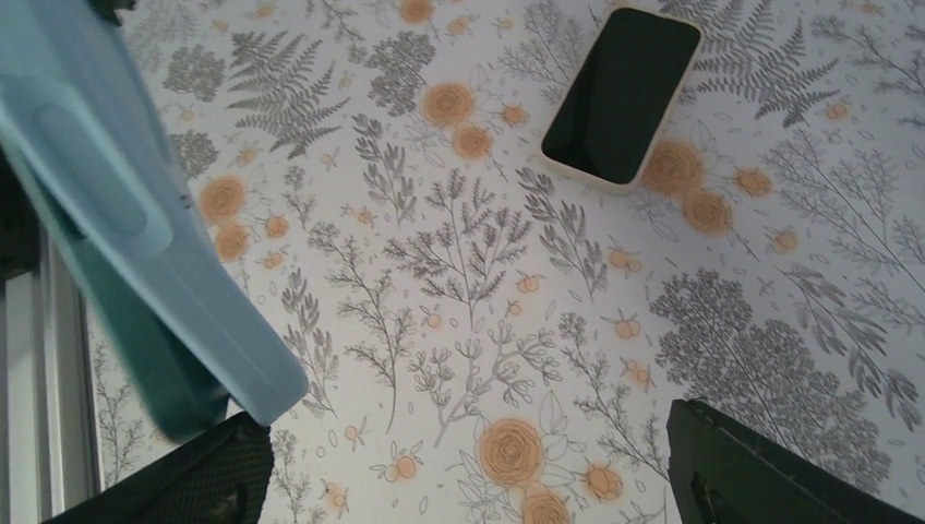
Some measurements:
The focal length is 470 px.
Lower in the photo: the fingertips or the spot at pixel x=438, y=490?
the spot at pixel x=438, y=490

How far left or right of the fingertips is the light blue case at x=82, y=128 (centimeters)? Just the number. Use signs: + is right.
-5.9

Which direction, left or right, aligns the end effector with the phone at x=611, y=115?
right

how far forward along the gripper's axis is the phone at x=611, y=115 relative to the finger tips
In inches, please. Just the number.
11.0

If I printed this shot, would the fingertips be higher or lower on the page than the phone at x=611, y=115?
lower

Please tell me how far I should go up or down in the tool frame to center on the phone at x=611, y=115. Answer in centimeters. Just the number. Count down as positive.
-2.6

